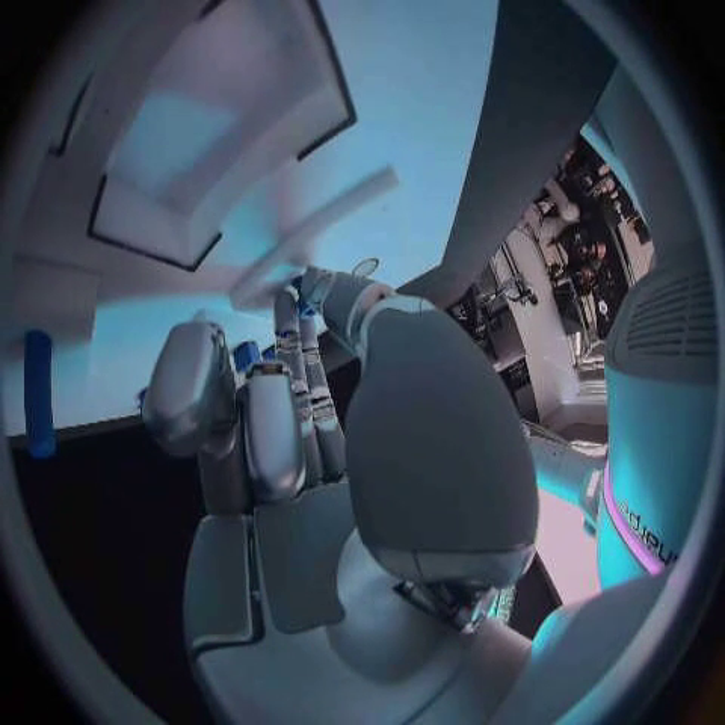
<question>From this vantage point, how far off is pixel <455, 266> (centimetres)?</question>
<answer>27.1 centimetres</answer>
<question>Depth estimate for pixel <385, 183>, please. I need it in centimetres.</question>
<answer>8.5 centimetres</answer>
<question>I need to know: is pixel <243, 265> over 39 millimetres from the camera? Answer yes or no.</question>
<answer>Yes</answer>
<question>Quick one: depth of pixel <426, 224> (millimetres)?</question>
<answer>138 millimetres</answer>
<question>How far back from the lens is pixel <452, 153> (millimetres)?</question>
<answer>81 millimetres</answer>
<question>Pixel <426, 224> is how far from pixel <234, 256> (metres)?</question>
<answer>0.132 metres</answer>
